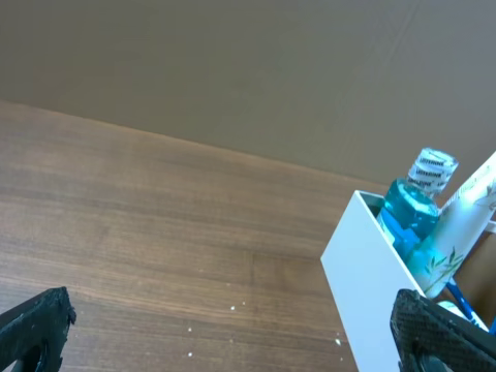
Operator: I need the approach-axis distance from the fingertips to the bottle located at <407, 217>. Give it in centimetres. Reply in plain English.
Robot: The bottle located at <407, 217> lies ahead of the gripper tips, along the gripper axis, by 19.5 centimetres.
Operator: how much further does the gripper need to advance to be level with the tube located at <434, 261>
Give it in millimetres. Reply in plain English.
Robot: The remaining forward travel before the fingers are even with the tube located at <434, 261> is 184 millimetres.
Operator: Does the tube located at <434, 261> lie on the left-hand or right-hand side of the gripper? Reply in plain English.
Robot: To bring the tool in line with the tube located at <434, 261>, nudge it right.
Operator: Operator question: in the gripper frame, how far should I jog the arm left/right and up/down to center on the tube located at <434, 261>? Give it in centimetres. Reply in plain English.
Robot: To line the gripper up with the tube located at <434, 261> in its own frame, it should move 19.4 centimetres to the right and 13.2 centimetres down.
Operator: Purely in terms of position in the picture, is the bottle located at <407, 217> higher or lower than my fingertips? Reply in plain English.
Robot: The bottle located at <407, 217> is higher in the picture.
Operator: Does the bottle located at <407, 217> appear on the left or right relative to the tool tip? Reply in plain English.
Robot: The bottle located at <407, 217> is positioned to the gripper's right.
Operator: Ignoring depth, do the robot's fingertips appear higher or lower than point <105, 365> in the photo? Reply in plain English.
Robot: In the photo, the robot's fingertips appear higher than point <105, 365>.
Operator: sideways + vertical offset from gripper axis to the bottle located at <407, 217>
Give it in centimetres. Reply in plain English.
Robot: To line the gripper up with the bottle located at <407, 217> in its own frame, it should move 16.3 centimetres to the right and 8.9 centimetres down.
